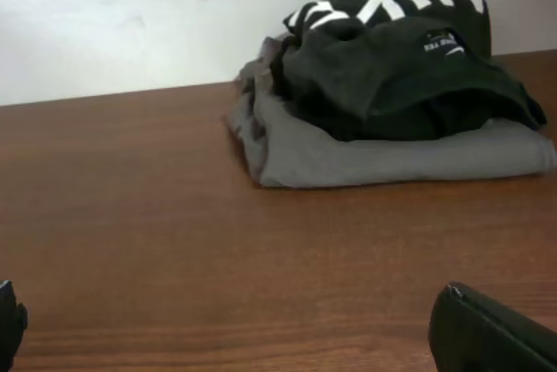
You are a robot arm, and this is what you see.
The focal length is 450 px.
### Is the grey garment at 298,158 left or right of the gripper, and by how much?
Right 6.2 centimeters

### Should you shift left or right to be lined up with the black garment at 388,81?
Right

### find the forward offset of the black garment at 388,81 from the fingertips along the tool axis
~30.7 centimeters

